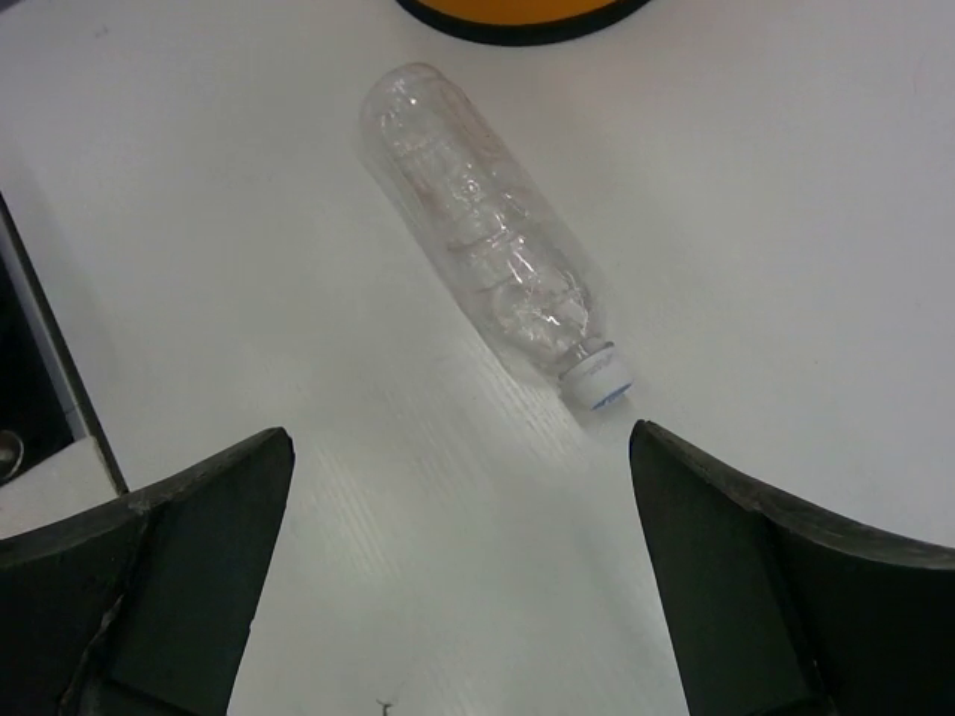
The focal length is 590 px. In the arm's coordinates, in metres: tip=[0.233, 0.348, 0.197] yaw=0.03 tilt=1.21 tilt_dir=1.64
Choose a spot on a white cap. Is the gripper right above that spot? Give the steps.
White cap: at (599, 379)
Where the gripper would land: (506, 505)
Error right in the picture ≈ 0.048 m
Error up in the picture ≈ 0.055 m
Picture right, in the arm's axes = (cos(yaw), sin(yaw)) = (cos(0.03), sin(0.03)) = (1.000, 0.030)
Picture up, in the arm's axes = (-sin(yaw), cos(yaw)) = (-0.030, 1.000)
Move = error right × picture right + error up × picture up = 0.048 × (1.000, 0.030) + 0.055 × (-0.030, 1.000) = (0.046, 0.056) m
New position = tip + move = (0.233, 0.348) + (0.046, 0.056) = (0.279, 0.404) m
Length of the move = √(0.046² + 0.056²) = 0.072 m
Lined up (within 0.02 m)? 0.072 ≥ 0.02, so no
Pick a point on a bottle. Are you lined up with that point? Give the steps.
Bottle: at (499, 246)
Where the gripper would land: (506, 505)
Error right in the picture ≈ -0.001 m
Error up in the picture ≈ 0.144 m
Picture right, in the arm's axes = (cos(yaw), sin(yaw)) = (cos(0.03), sin(0.03)) = (1.000, 0.030)
Picture up, in the arm's axes = (-sin(yaw), cos(yaw)) = (-0.030, 1.000)
Move = error right × picture right + error up × picture up = -0.001 × (1.000, 0.030) + 0.144 × (-0.030, 1.000) = (-0.005, 0.144) m
New position = tip + move = (0.233, 0.348) + (-0.005, 0.144) = (0.228, 0.492) m
Length of the move = √((-0.005)² + 0.144²) = 0.144 m
Lined up (within 0.02 m)? 0.144 ≥ 0.02, so no
